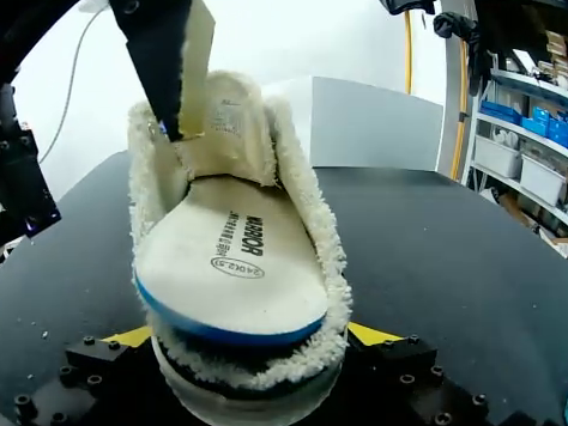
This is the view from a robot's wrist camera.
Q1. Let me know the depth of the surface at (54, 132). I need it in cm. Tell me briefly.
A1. Depth: 98.0 cm.

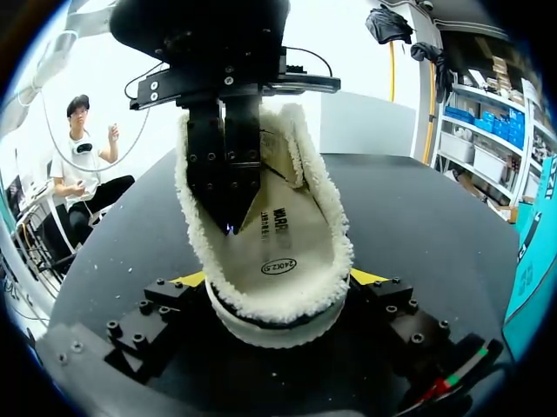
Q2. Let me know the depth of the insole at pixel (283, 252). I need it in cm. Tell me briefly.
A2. Depth: 9.8 cm.

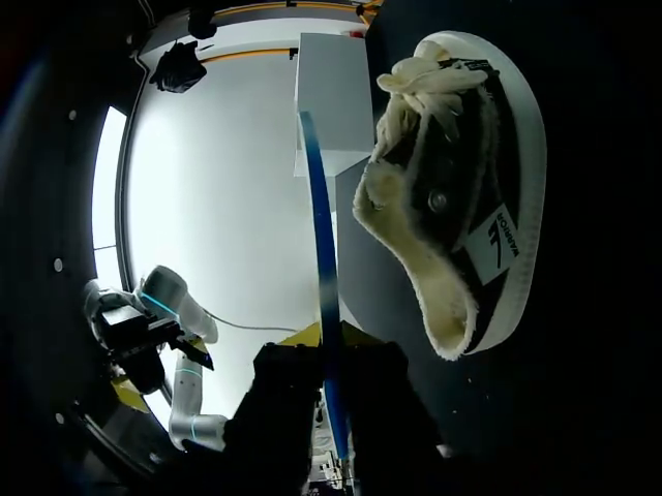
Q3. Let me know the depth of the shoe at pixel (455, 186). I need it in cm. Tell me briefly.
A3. Depth: 8.7 cm.

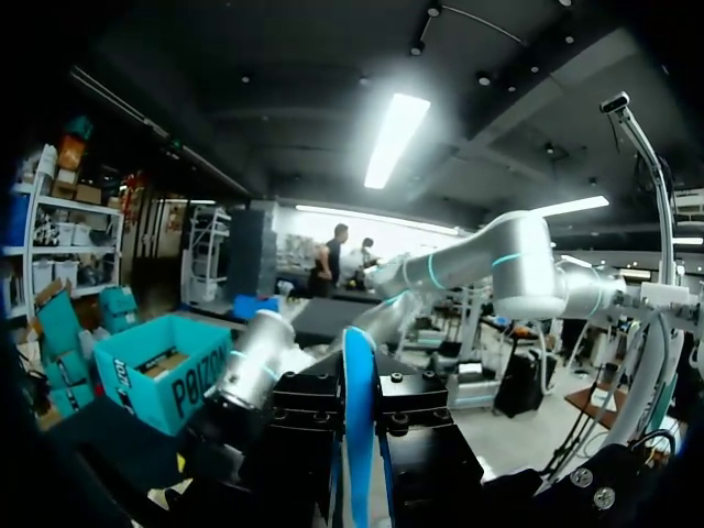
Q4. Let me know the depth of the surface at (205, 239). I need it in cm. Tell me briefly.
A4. Depth: 370.1 cm.

